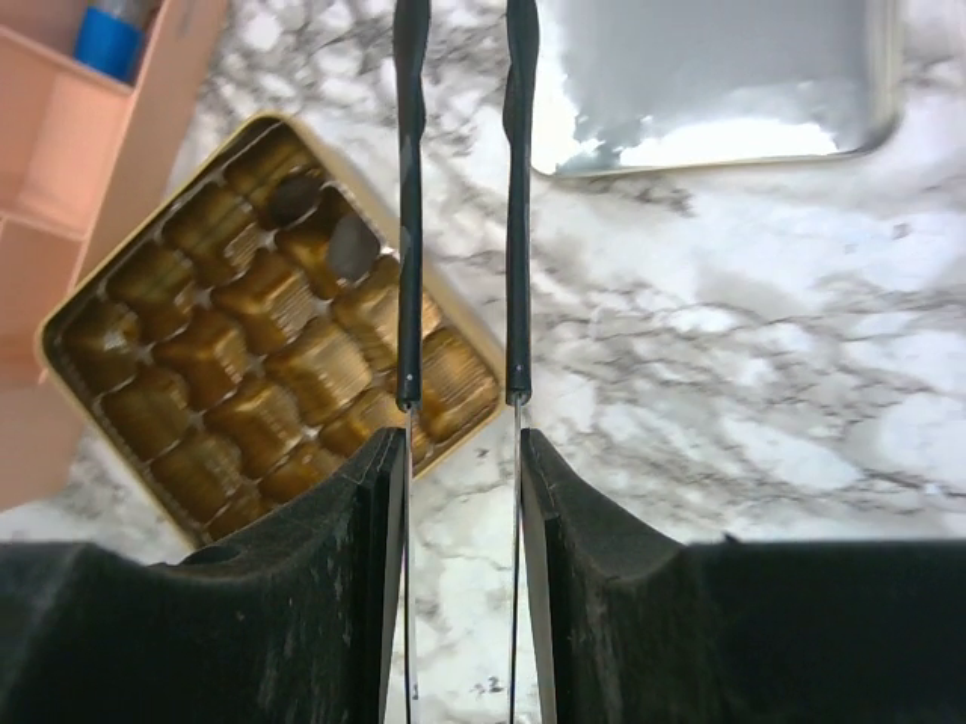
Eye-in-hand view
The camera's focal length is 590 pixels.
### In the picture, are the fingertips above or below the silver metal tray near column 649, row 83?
Below.

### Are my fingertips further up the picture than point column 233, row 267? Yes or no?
No.

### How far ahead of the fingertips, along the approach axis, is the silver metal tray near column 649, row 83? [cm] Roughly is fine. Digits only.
23

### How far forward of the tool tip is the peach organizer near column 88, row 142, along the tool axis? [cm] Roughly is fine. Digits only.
22

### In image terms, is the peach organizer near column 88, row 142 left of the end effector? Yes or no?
Yes.

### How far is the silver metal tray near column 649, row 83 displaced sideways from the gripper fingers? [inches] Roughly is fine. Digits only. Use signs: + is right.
4

